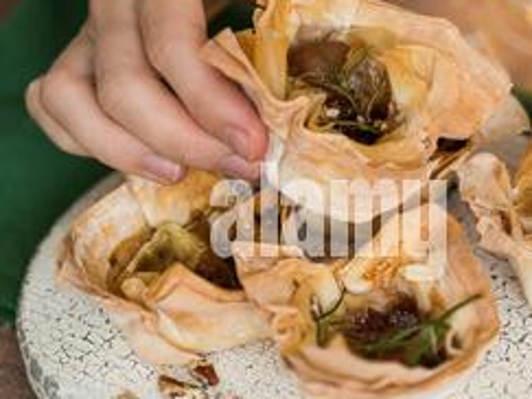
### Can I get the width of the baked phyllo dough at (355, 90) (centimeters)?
8.0cm

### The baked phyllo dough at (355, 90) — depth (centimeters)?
63.8cm

